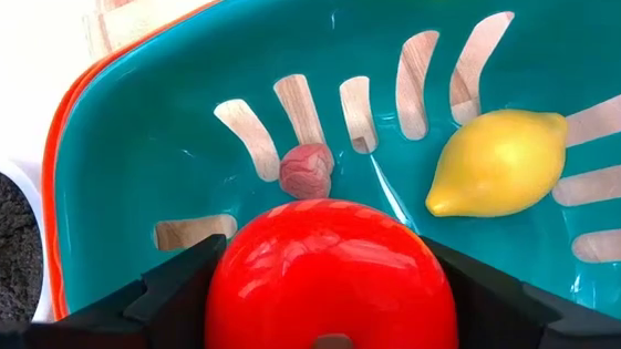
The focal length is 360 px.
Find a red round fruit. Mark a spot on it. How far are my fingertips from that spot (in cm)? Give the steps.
Where the fingertips would meet: at (318, 250), depth: about 11.0 cm
Red round fruit: at (329, 289), depth: about 6.6 cm
Ahead = object depth - fingertip depth = 6.6 - 11.0 = -4.4 cm
Right of the fingertips: about -0.2 cm
Down from the fingertips: about 0.0 cm
Straight-line distance = sqrt(ahead^2 + right^2 + down^2) = sqrt((-4.4)^2 + (-0.2)^2 + 0.0^2) = 4.4 cm
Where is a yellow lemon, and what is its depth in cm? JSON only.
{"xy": [498, 163], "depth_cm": 13.9}
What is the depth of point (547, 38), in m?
0.135
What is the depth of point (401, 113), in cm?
18.0
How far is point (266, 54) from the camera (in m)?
0.121
